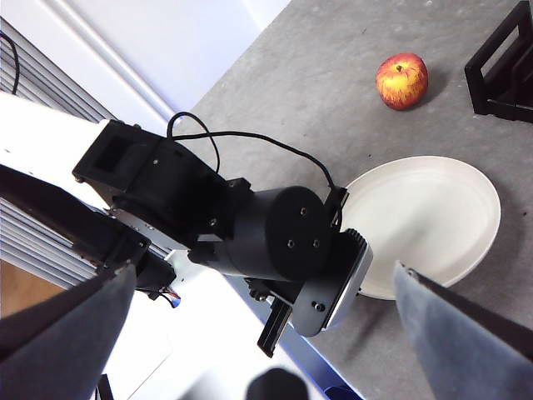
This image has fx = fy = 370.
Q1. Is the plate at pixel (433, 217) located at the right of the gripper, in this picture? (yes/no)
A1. Yes

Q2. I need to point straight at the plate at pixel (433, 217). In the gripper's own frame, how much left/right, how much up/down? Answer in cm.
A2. right 18.9, then down 10.8

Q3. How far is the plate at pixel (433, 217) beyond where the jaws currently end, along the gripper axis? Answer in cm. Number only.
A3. 28.8

